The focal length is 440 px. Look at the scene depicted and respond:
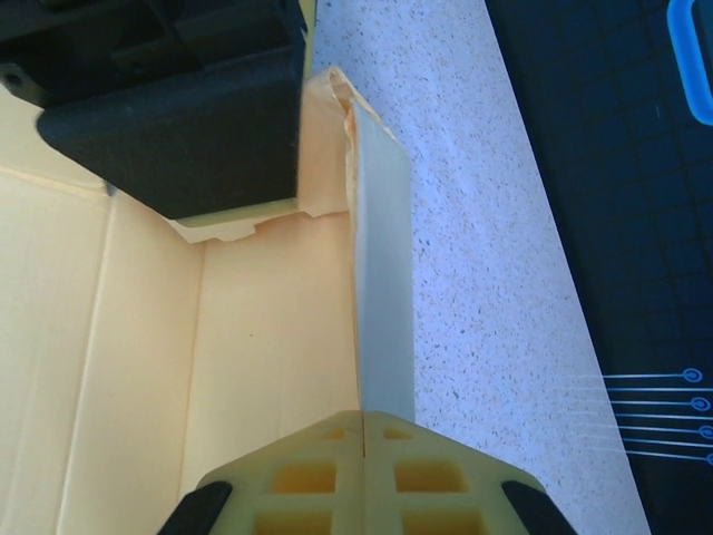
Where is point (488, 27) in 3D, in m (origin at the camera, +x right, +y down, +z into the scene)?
(0.139, -0.260, 0.460)

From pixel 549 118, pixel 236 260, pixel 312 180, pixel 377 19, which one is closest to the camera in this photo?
pixel 312 180

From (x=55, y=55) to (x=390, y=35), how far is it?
0.289 metres

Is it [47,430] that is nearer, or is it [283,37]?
[283,37]

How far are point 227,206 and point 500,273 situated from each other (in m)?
0.311

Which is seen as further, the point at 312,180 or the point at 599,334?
the point at 599,334

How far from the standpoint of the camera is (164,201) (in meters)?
0.117

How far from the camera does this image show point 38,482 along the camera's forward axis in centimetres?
13.7

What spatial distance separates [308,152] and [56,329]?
0.104 m

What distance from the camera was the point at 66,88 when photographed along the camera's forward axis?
0.091m

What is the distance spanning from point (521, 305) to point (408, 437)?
0.356 metres

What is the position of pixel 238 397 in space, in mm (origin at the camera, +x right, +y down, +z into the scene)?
(-45, 47, 164)

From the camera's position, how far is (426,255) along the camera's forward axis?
0.309 meters

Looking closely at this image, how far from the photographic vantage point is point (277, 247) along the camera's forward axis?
0.545ft

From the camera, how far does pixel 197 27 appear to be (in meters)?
0.079

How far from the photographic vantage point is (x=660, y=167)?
0.441m

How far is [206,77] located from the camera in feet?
0.288

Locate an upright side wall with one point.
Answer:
(384, 278)
